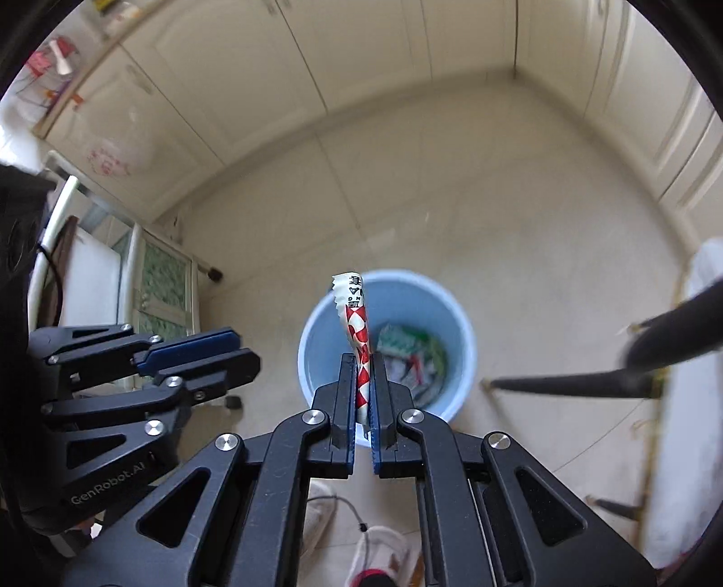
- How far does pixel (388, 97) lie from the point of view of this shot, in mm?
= 909
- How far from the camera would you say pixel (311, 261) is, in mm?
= 780
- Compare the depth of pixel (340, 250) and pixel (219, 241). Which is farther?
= pixel (219, 241)
